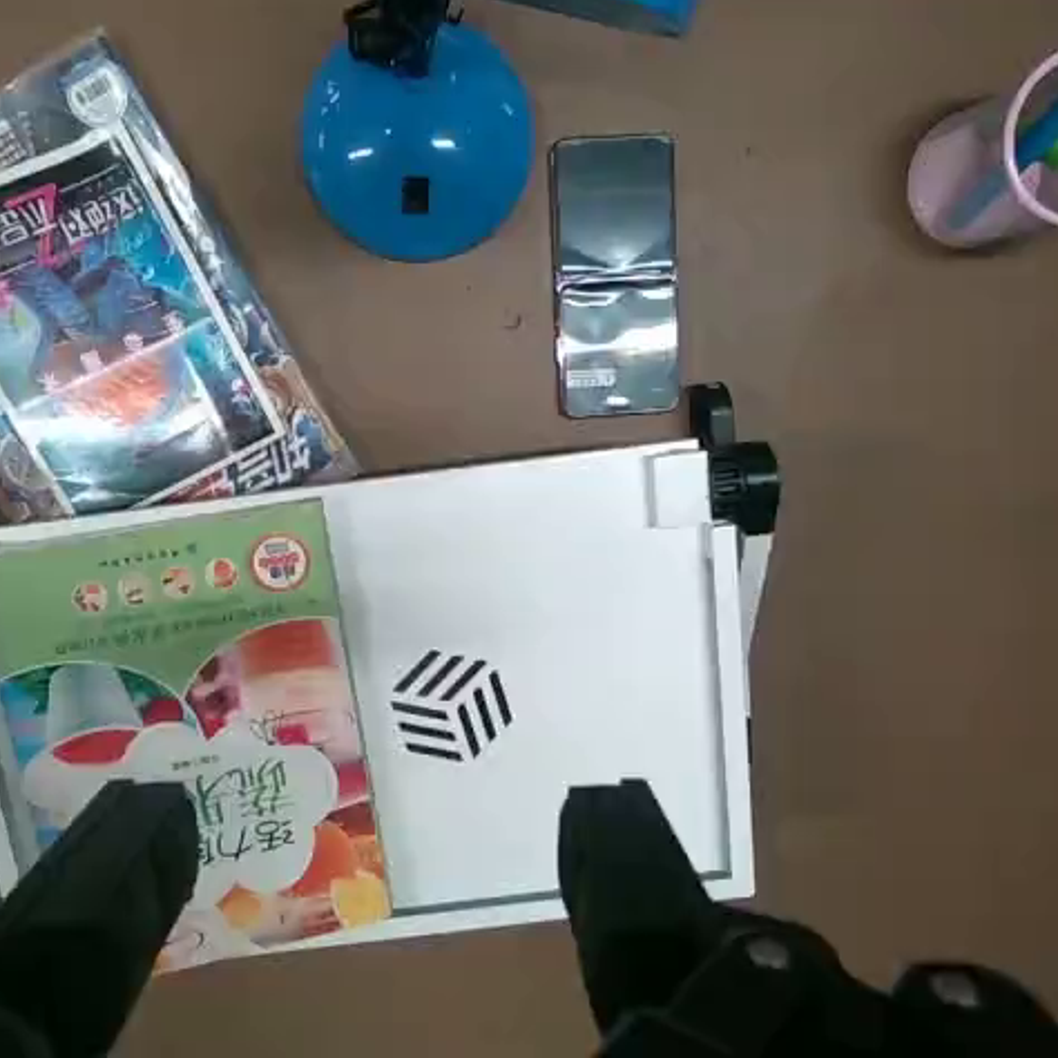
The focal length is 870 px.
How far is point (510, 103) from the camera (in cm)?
50.8
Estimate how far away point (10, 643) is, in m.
0.418
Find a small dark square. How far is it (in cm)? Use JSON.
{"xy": [414, 195], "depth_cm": 49.6}
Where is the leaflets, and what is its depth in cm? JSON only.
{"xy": [92, 297], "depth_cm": 51.4}
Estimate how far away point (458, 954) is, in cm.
62.6
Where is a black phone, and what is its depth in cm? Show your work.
Position in the image: (617, 271)
Opposite edges: (611, 137), (618, 416)
Apparent size = sqrt((618 - 611)^2 + (416 - 137)^2) = 279 px
True size: about 16.8 cm
Depth = focal length * true size / apparent size = 870 * 16.8 / 279 = 52.4 cm
